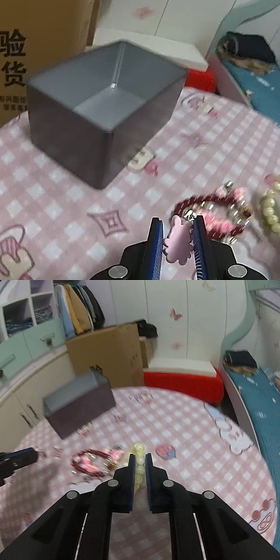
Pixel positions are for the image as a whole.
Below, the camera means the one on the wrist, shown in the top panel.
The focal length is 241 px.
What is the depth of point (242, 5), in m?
1.23
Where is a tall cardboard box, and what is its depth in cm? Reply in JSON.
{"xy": [25, 38], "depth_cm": 56.7}
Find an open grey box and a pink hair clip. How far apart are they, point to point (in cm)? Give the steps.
Open grey box: at (103, 104), depth ≈ 26.5 cm
Pink hair clip: at (178, 245), depth ≈ 12.7 cm
Gap across the image ≈ 14.5 cm
Depth gap = 26.5 - 12.7 = 13.8 cm
Total distance = √(gap across the image² + depth gap²) = √(14.5² + 13.8²) = 20.0 cm
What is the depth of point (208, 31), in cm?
136.5
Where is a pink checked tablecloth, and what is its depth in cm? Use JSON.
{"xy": [25, 205], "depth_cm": 16.2}
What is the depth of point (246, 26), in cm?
134.8
